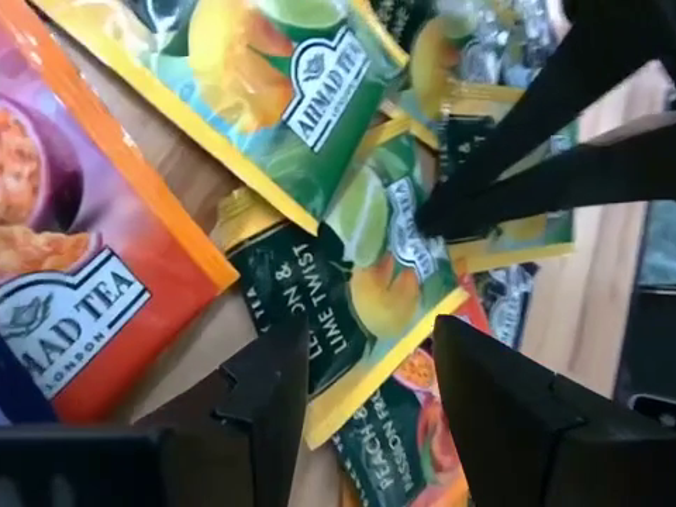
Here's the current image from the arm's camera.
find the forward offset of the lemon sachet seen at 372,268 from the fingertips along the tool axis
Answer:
2.0 centimeters
